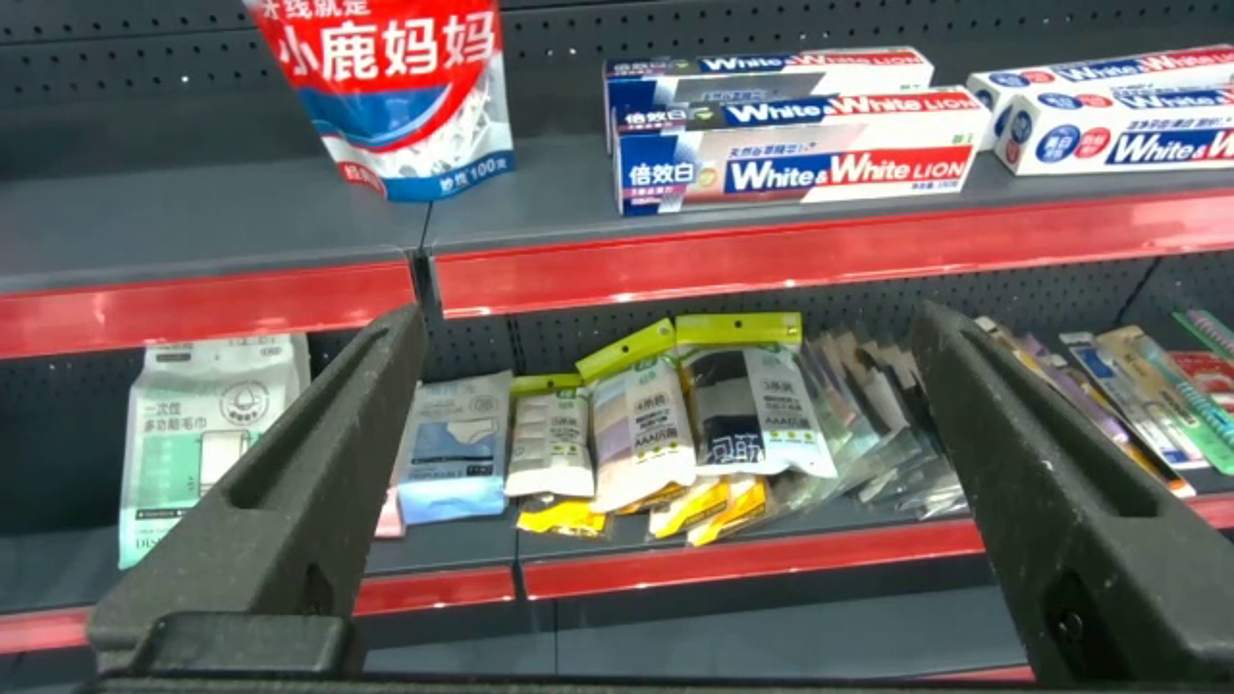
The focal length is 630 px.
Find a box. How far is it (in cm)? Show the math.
Position in the image: (880, 145)
Edges: (616, 163), (975, 137)
Span in pixels = √((975 − 616)² + (163 − 137)²) = 360 px
Real span ≈ 22.0 cm
Depth = focal length × real span / span in pixels = 630 × 22.0 / 360 = 38.5 cm
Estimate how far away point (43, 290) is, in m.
0.387
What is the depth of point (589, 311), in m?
0.825
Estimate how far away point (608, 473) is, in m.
0.722
